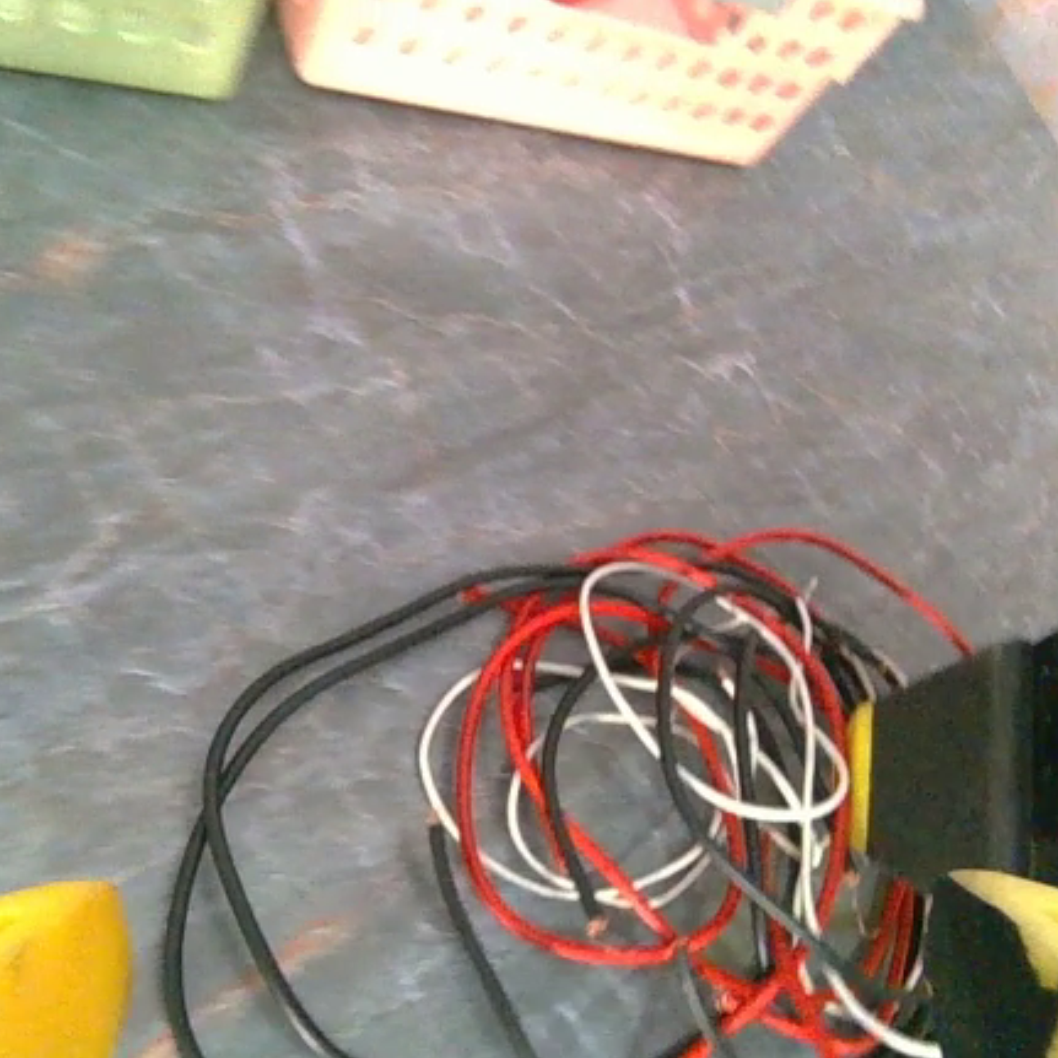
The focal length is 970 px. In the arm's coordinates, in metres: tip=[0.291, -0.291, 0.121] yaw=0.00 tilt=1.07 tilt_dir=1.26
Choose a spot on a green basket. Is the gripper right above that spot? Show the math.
Green basket: at (146, 33)
Going straight down, the gripper lands at: (244, 1025)
Gap right in the image: about -0.063 m
Gap up in the image: about 0.227 m
Image right, in the arm's axes = (cos(yaw), sin(yaw)) = (cos(0.00), sin(0.00)) = (1.000, 0.000)
Image up, in the arm's axes = (-sin(yaw), cos(yaw)) = (0.000, 1.000)
Move = gap right * image right + gap up * image up = -0.063 * (1.000, 0.000) + 0.227 * (0.000, 1.000) = (-0.063, 0.227) m
Target = tip + move = (0.291, -0.291) + (-0.063, 0.227) = (0.228, -0.064) m
Length of the move = sqrt((-0.063)^2 + 0.227^2) = 0.236 m
Lined up (within 0.02 m)? 0.236 >= 0.02, so no
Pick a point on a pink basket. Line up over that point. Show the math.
Pink basket: at (637, 62)
Going straight down, the gripper lands at: (244, 1025)
Gap right in the image: about 0.078 m
Gap up in the image: about 0.287 m
Image right, in the arm's axes = (cos(yaw), sin(yaw)) = (cos(0.00), sin(0.00)) = (1.000, 0.000)
Image up, in the arm's axes = (-sin(yaw), cos(yaw)) = (0.000, 1.000)
Move = gap right * image right + gap up * image up = 0.078 * (1.000, 0.000) + 0.287 * (0.000, 1.000) = (0.078, 0.287) m
Target = tip + move = (0.291, -0.291) + (0.078, 0.287) = (0.369, -0.004) m
Length of the move = sqrt(0.078^2 + 0.287^2) = 0.297 m
Lined up before moving (within 0.02 m)? 0.297 >= 0.02, so no
